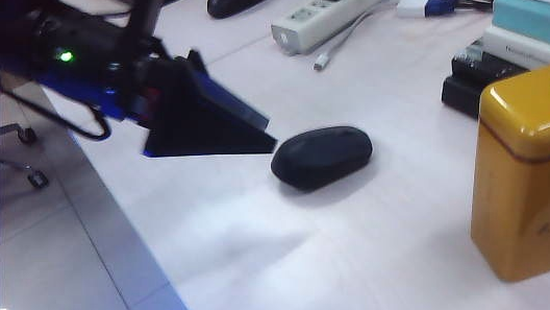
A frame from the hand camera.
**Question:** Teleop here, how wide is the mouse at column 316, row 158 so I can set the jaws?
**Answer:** Roughly 2.1 inches.

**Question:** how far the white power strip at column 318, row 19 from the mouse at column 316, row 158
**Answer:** Roughly 10.9 inches.

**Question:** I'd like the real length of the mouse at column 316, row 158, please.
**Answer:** Roughly 3.7 inches.

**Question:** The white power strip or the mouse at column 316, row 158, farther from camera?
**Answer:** The white power strip.

